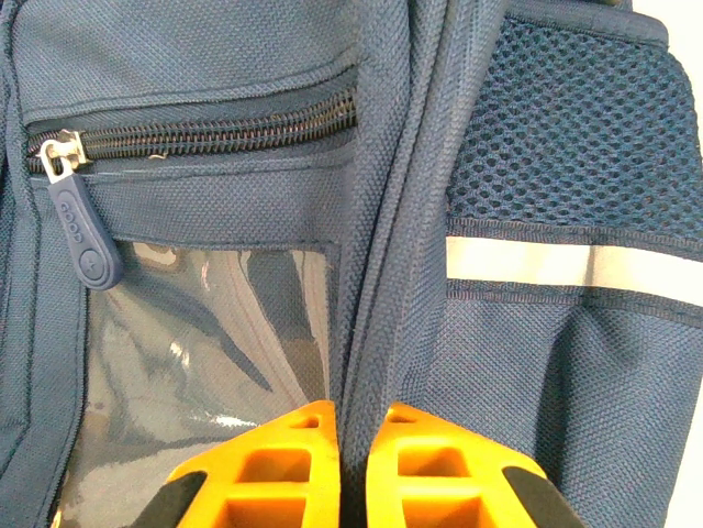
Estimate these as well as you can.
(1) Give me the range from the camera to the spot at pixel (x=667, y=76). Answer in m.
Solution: Roughly 0.115 m.
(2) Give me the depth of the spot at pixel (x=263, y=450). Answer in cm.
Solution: I'd say 7.1 cm.
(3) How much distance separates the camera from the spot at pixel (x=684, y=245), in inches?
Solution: It's roughly 4.1 in from the lens.
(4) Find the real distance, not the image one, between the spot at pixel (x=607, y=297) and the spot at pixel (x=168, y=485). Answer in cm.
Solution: I'd say 10.5 cm.
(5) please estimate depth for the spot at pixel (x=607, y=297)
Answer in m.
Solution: Maybe 0.108 m.
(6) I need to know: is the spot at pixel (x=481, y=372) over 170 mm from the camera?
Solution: no
